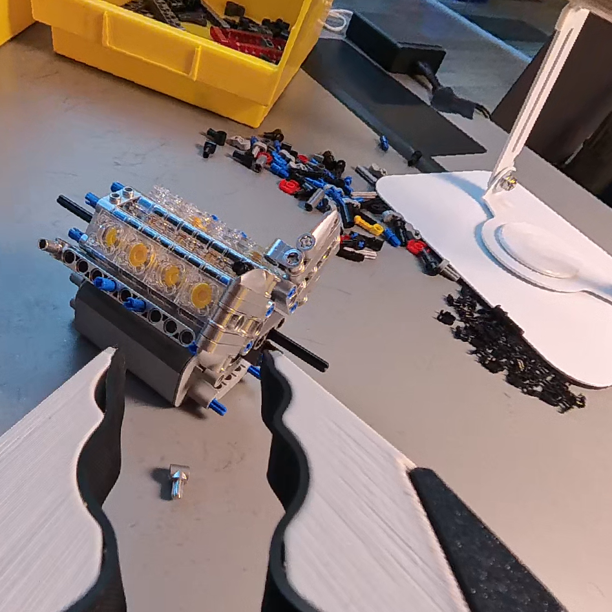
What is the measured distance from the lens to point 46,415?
0.10m

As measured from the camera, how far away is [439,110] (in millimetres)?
644

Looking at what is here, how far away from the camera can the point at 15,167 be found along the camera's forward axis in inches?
12.86

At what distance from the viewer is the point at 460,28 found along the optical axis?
439.4cm

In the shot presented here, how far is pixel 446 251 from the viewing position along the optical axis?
1.366ft

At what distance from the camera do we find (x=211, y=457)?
0.22 metres

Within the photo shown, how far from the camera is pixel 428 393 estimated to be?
0.30 meters

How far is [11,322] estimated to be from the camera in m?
0.23

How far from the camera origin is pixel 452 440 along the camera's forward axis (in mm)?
279
